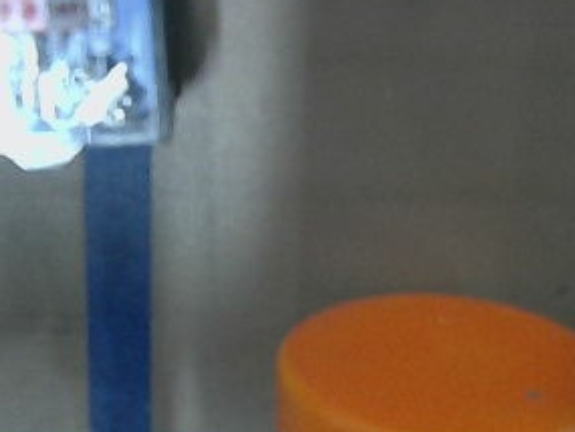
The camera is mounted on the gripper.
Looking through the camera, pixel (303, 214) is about 145 mm away.
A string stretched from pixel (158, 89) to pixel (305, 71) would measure 31 mm.
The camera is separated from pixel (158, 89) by 114 mm.
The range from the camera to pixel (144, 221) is 144 mm.
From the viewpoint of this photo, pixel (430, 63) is 139 mm away.
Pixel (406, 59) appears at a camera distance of 139 mm.
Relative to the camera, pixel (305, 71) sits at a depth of 139 mm.
